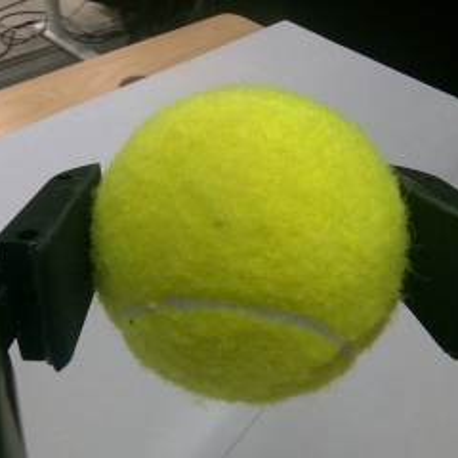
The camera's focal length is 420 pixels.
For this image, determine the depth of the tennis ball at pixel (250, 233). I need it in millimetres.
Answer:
58 millimetres.
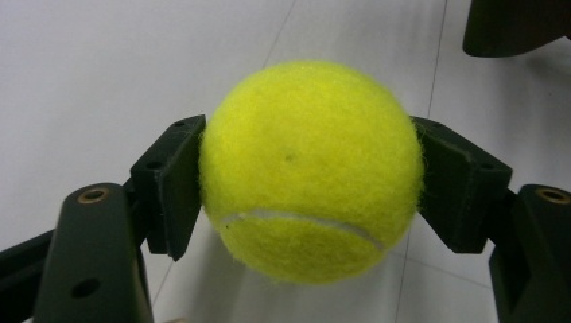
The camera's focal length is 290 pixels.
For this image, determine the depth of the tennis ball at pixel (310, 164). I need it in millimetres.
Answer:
58 millimetres.
